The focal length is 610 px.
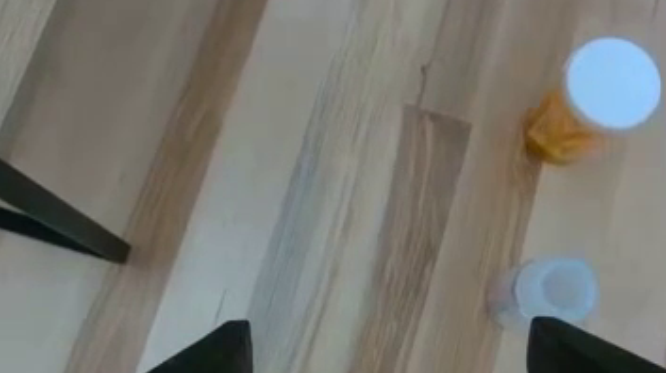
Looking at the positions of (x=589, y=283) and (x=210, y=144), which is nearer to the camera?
(x=589, y=283)

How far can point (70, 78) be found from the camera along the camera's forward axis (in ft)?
1.120

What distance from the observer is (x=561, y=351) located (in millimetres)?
90

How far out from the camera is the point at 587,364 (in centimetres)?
8.2

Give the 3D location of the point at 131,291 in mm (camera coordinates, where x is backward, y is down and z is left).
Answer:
(-312, 54, 104)

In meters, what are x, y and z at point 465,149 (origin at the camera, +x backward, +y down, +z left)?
(-0.344, -0.020, -0.074)

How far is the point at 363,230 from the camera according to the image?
1.077 ft

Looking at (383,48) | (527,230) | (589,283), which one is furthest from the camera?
(383,48)

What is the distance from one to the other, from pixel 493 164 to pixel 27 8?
242 mm

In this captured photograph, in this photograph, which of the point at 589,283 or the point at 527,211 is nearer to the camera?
the point at 589,283

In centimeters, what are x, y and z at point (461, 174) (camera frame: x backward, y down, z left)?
(-34.0, -0.6, -7.1)

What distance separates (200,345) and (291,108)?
0.856 ft

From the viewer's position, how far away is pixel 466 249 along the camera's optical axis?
0.329m

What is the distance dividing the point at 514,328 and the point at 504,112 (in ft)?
0.401

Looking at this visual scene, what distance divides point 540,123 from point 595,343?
0.253 m

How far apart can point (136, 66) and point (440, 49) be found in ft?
0.563

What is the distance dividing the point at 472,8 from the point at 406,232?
141mm

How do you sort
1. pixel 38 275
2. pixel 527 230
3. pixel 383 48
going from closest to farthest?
pixel 38 275 → pixel 527 230 → pixel 383 48

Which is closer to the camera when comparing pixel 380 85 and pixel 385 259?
pixel 385 259

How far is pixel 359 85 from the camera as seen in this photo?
1.150 ft

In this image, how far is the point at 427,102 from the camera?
0.350 metres

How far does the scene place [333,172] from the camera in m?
0.336

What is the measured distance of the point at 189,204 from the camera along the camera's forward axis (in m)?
0.326
